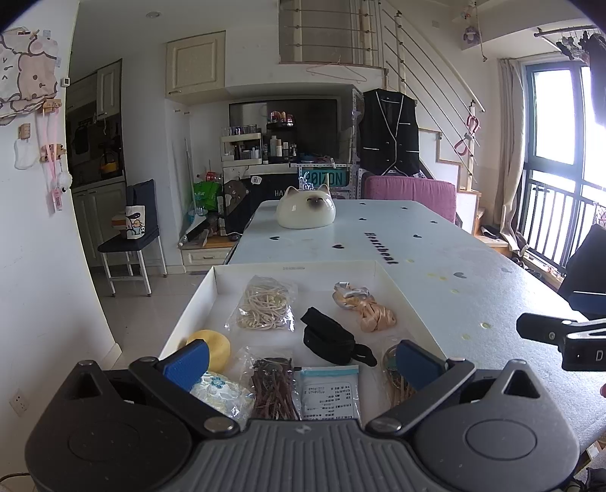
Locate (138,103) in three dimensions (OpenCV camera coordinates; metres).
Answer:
(-1.293, -1.373, 1.648)

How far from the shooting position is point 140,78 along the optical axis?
155.3cm

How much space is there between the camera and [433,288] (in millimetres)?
471

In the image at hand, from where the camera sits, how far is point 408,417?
0.06m

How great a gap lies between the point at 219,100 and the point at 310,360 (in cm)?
247.6

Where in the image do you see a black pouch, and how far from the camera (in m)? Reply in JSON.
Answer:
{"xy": [329, 336], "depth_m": 0.301}

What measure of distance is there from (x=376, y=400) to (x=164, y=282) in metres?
2.24

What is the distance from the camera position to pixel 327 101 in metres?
2.14

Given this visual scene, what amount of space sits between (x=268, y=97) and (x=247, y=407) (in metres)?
2.53

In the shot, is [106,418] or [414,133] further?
[414,133]

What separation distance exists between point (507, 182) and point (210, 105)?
10.022ft

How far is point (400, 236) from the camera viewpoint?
2.423 feet

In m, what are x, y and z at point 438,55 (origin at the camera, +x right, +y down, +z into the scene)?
(1.120, -1.820, 1.584)

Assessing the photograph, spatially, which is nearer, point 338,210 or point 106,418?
point 106,418

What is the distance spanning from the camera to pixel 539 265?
2.05 m

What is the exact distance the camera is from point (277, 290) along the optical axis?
1.299 ft

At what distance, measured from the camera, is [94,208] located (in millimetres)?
1994
